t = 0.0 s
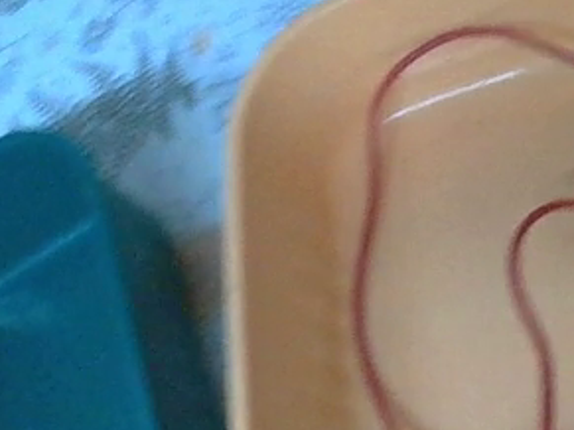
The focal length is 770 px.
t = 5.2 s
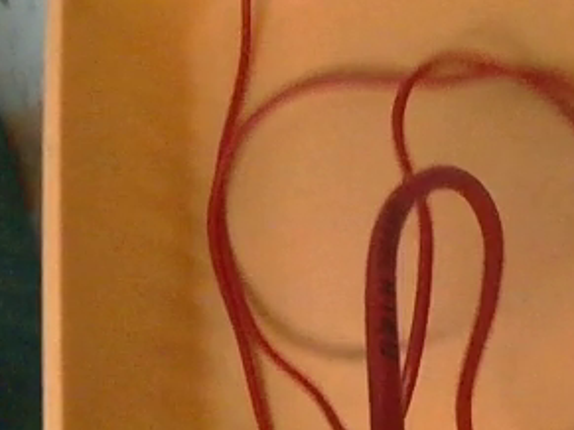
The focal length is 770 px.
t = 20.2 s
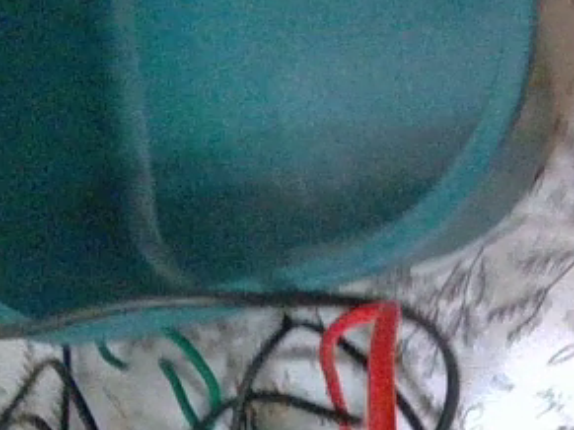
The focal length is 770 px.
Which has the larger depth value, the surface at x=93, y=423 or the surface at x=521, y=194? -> The surface at x=93, y=423
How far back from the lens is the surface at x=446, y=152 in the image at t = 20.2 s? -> Roughly 0.204 metres
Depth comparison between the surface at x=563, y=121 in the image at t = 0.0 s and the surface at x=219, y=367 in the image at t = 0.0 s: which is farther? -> The surface at x=219, y=367 in the image at t = 0.0 s
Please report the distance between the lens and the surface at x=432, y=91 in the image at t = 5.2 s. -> Roughly 0.239 metres
